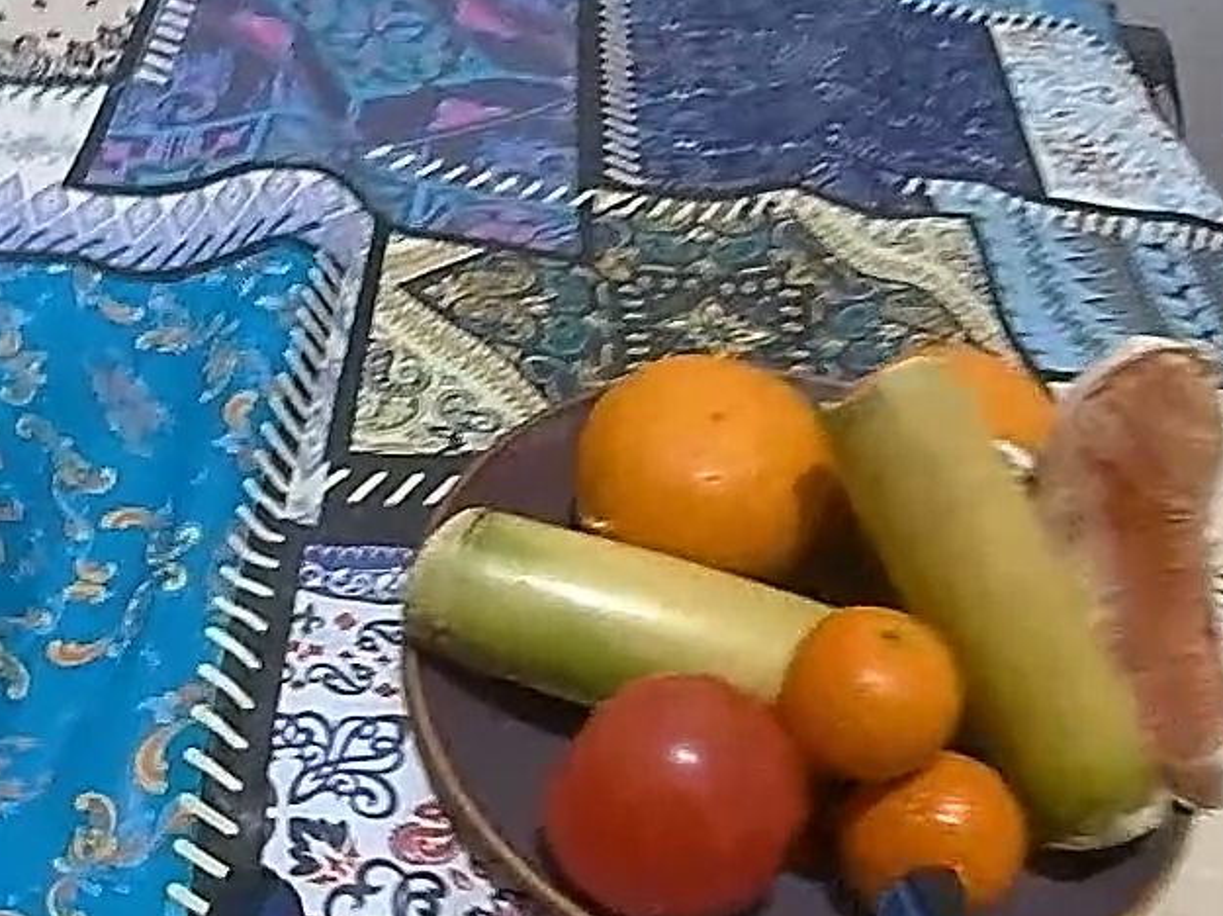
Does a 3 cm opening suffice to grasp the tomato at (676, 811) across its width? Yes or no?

No.

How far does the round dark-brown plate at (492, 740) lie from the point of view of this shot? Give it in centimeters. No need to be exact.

25 cm, roughly.

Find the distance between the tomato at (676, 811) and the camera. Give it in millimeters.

The tomato at (676, 811) sits about 208 mm away.

